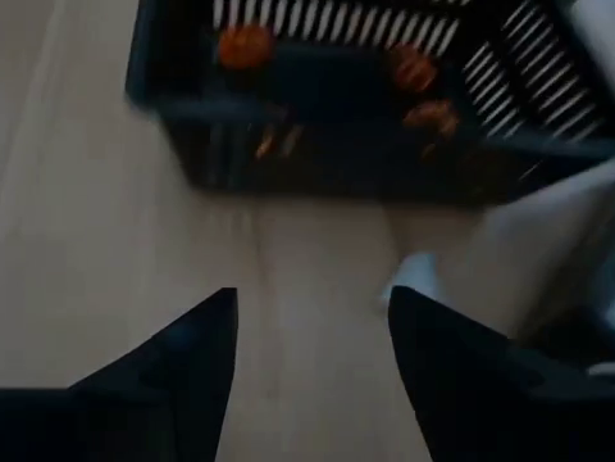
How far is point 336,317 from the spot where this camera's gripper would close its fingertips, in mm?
36

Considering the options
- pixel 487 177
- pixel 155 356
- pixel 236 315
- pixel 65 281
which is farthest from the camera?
pixel 487 177

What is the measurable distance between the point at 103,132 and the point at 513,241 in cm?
17.2

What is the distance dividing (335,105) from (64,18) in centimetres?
12.9

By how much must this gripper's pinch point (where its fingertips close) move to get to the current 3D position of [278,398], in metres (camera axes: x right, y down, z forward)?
(-0.011, 0.032, 0.016)

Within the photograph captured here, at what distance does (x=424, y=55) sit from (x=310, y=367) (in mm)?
156

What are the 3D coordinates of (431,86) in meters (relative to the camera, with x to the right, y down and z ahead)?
(0.060, -0.070, 0.209)

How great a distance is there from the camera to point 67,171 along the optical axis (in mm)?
144

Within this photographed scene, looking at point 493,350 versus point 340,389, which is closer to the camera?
point 493,350

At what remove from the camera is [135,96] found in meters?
0.101

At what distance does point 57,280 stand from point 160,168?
0.054 meters

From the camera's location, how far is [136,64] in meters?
0.106

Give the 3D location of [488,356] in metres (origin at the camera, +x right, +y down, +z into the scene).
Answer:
(0.030, 0.021, 0.071)

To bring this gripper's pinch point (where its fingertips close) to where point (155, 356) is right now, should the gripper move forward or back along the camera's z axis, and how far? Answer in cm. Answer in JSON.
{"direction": "back", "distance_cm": 4.3}

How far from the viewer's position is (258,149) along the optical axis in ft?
0.411

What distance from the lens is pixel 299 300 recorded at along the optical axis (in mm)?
142

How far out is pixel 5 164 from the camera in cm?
13.9

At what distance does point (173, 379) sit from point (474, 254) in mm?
142

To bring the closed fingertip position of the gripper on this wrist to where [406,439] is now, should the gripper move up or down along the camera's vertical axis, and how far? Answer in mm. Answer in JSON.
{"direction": "down", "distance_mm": 45}

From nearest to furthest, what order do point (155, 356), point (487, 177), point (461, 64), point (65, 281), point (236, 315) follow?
point (155, 356) → point (236, 315) → point (65, 281) → point (487, 177) → point (461, 64)

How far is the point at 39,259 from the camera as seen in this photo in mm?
126

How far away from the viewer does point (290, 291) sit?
0.469 ft

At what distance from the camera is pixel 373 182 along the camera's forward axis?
151 millimetres

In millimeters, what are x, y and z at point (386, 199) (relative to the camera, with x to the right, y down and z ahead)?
(31, -12, 167)

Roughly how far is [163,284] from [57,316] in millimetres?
32

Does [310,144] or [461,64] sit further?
[461,64]

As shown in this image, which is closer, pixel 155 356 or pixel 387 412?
pixel 155 356
